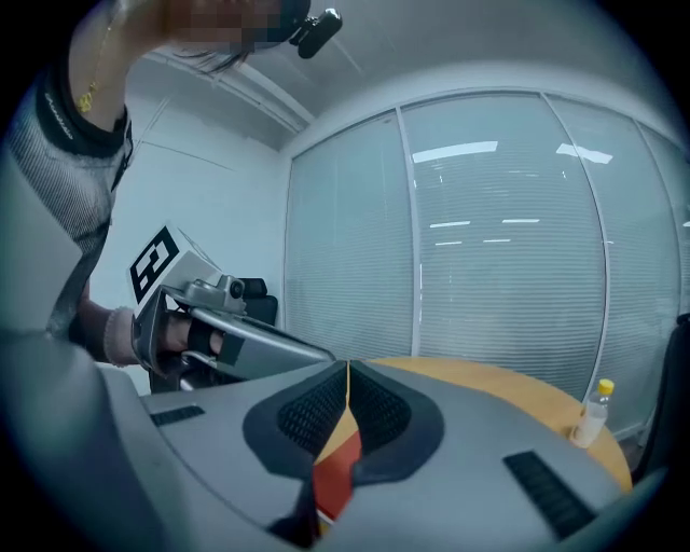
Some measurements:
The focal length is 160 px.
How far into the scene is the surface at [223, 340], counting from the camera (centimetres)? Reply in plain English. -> Roughly 9.1 centimeters from the viewpoint.
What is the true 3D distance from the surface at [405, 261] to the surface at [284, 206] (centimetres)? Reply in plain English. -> 116.3 centimeters
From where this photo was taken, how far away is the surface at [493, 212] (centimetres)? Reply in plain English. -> Estimated at 60.0 centimeters.
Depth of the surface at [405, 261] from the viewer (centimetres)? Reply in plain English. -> 83.3 centimeters, roughly.
